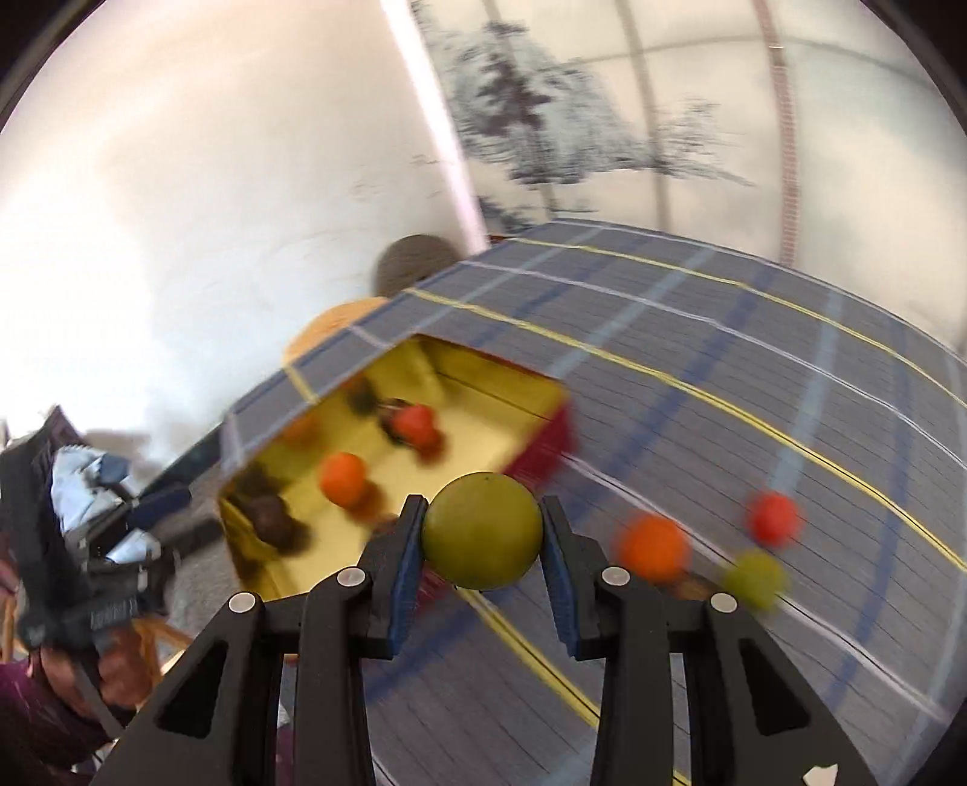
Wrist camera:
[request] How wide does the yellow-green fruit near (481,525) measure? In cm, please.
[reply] 3.5 cm.
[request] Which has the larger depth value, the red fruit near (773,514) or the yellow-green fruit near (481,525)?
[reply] The red fruit.
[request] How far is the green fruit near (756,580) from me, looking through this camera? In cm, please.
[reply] 12.5 cm.
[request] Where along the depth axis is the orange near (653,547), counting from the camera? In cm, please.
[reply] 16.0 cm.
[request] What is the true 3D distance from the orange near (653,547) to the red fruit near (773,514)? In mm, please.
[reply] 76 mm.
